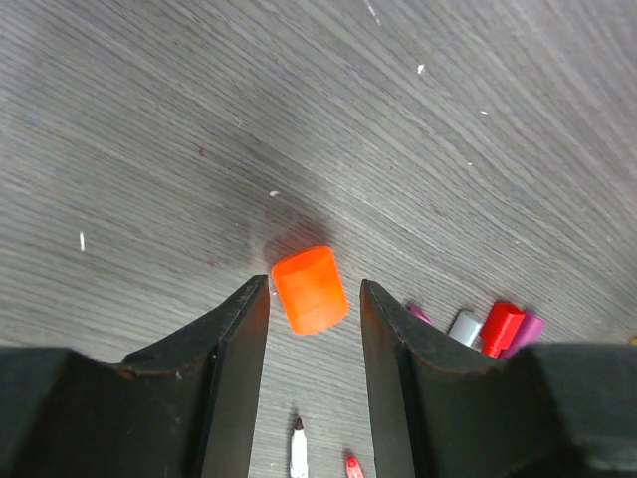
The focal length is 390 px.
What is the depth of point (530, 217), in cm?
19.7
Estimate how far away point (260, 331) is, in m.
0.127
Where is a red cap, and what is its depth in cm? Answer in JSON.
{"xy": [505, 318], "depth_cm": 21.0}
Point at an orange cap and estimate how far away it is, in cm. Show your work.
Position in the image: (309, 283)
Edge pixels: (281, 302), (341, 280)
Apparent span = √((341 - 281)² + (302 - 280)²) = 64 px
Actual span ≈ 2.6 cm
Distance = focal length × actual span / apparent span = 390 × 2.6 / 64 = 15.8 cm
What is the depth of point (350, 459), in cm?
23.0
